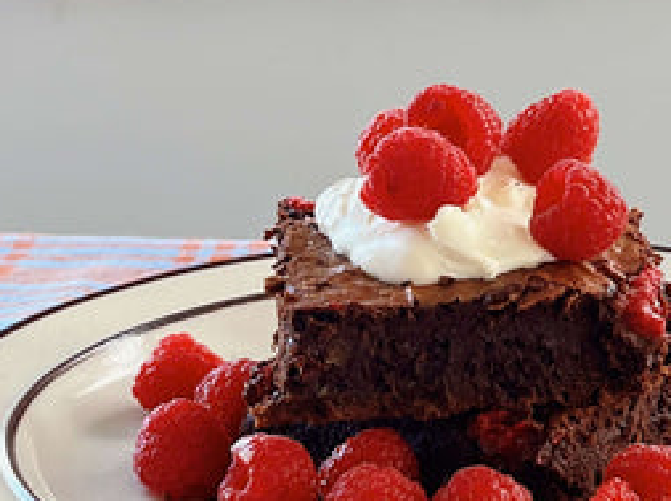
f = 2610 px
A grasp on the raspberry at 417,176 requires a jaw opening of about 0.02 metres.
